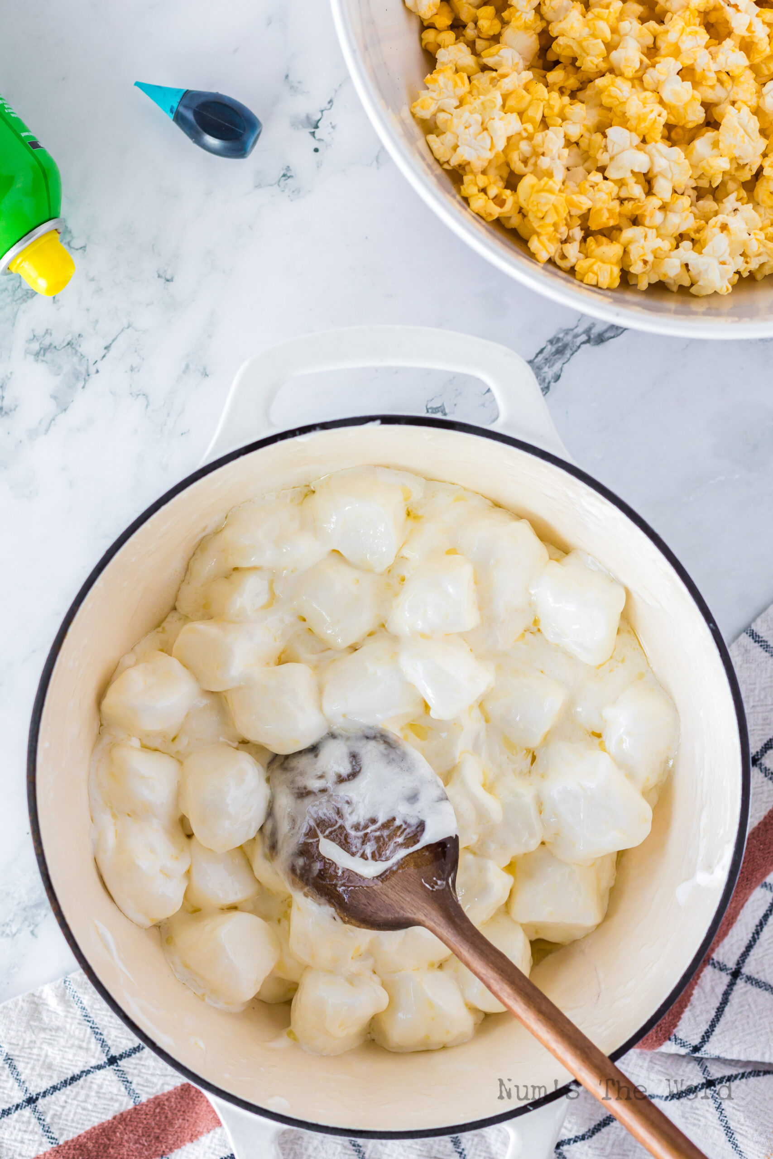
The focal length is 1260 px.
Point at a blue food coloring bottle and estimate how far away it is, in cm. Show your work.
Position in the image: (208, 118)
Edges: (135, 83), (255, 141)
Apparent size = √((255 − 135)² + (141 − 83)²) = 133 px
Actual size ≈ 5.8 cm
Distance = focal length × actual size / apparent size = 1260 × 5.8 / 133 = 54.9 cm
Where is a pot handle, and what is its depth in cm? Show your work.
Position in the image: (387, 354)
Edges: (234, 381), (533, 378)
Apparent size = √((533 − 234)² + (381 − 378)²) = 299 px
Actual size ≈ 11.5 cm
Distance = focal length × actual size / apparent size = 1260 × 11.5 / 299 = 48.5 cm
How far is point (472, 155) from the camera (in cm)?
49.4
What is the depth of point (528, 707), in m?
0.52
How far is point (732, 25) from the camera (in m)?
0.49
